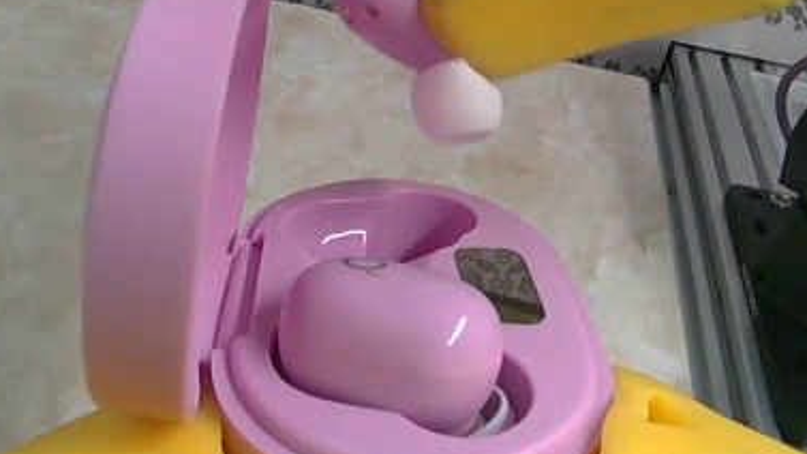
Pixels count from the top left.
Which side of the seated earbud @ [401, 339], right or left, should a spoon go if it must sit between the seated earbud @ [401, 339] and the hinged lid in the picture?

left

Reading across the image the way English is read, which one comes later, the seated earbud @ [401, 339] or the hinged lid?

the seated earbud

